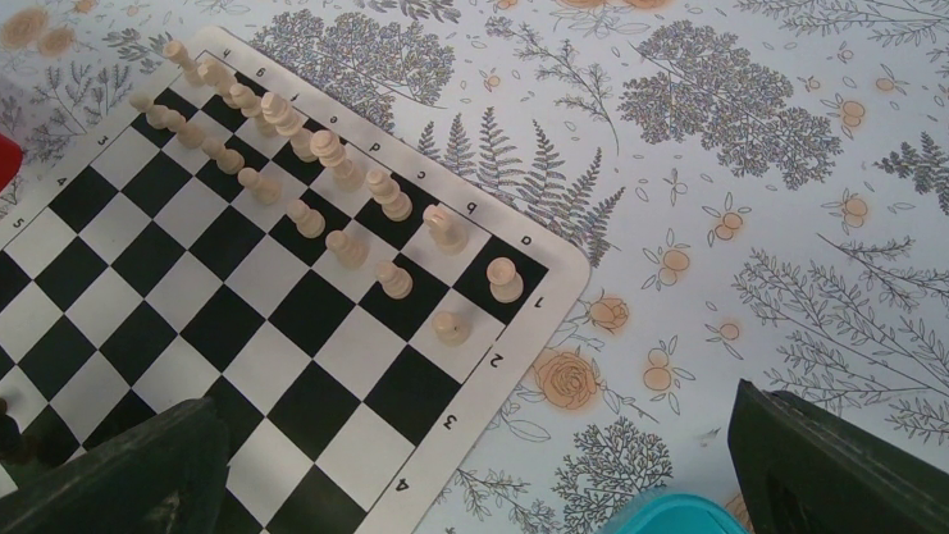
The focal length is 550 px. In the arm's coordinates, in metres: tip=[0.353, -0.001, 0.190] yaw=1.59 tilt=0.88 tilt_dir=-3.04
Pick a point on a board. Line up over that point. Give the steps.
Board: pixel (145, 297)
Going straight down, the gripper lands at: (534, 463)
Error right in the picture ~ -0.226 m
Error up in the picture ~ 0.090 m
Picture right, in the arm's axes = (cos(yaw), sin(yaw)) = (cos(1.59), sin(1.59)) = (-0.019, 1.000)
Picture up, in the arm's axes = (-sin(yaw), cos(yaw)) = (-1.000, -0.019)
Move = error right * picture right + error up * picture up = -0.226 * (-0.019, 1.000) + 0.090 * (-1.000, -0.019) = (-0.086, -0.228) m
Target = tip + move = (0.353, -0.001) + (-0.086, -0.228) = (0.267, -0.229) m
Distance to move = sqrt((-0.086)**2 + (-0.228)**2) = 0.244 m
Lined up already (within 0.02 m)? 0.244 >= 0.02, so no
